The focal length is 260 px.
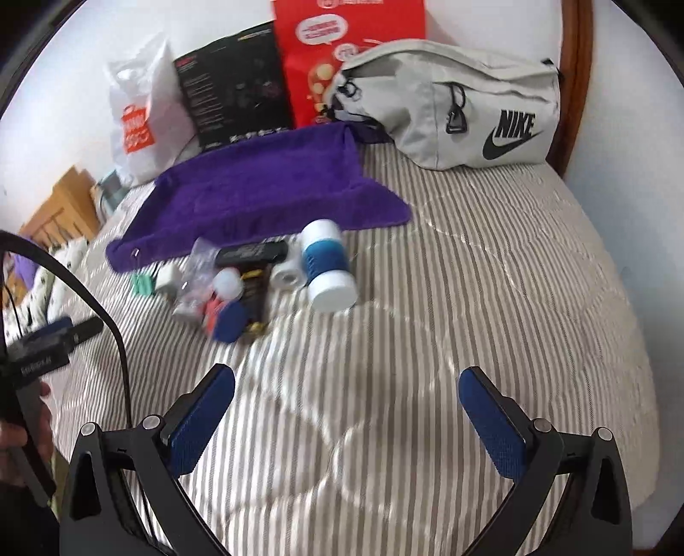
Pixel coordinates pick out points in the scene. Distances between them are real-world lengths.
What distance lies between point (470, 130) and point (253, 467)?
0.40m

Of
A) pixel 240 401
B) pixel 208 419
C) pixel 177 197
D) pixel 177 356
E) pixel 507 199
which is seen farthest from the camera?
pixel 177 197

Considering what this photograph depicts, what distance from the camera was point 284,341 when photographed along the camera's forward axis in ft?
0.66

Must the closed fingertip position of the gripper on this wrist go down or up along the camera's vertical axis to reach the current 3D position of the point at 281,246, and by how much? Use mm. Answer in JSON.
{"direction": "up", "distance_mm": 73}

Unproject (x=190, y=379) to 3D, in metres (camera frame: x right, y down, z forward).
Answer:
(-0.133, 0.075, 0.186)

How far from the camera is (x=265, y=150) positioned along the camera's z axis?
1.198 feet

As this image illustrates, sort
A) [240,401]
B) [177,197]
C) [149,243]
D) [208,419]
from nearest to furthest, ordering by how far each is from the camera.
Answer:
[208,419]
[240,401]
[149,243]
[177,197]

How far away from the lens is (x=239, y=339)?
20.4 centimetres

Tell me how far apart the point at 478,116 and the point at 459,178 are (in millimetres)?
92

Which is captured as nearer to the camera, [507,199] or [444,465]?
[444,465]

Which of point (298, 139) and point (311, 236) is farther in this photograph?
point (298, 139)

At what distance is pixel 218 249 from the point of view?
0.24 meters

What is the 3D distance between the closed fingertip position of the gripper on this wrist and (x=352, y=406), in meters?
0.06

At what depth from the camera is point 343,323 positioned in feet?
0.67

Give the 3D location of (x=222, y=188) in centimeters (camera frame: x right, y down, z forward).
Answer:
(-18.4, -15.1, 33.5)

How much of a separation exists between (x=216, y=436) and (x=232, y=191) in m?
0.31

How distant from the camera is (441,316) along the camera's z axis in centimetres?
20.0

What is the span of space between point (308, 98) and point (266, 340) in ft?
1.26

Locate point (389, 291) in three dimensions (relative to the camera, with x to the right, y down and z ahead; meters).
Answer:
(0.035, 0.001, 0.217)

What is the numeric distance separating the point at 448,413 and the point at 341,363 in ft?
0.28

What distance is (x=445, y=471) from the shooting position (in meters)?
0.14

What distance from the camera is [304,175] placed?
32.4cm

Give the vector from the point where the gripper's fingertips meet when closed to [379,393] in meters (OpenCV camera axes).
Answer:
(0.021, 0.034, 0.042)

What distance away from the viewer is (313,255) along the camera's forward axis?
0.672 feet

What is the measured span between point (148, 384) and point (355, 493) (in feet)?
0.67

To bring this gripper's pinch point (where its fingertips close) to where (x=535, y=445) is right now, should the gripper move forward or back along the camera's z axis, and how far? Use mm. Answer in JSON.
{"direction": "back", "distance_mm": 75}

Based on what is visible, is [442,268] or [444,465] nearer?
[444,465]
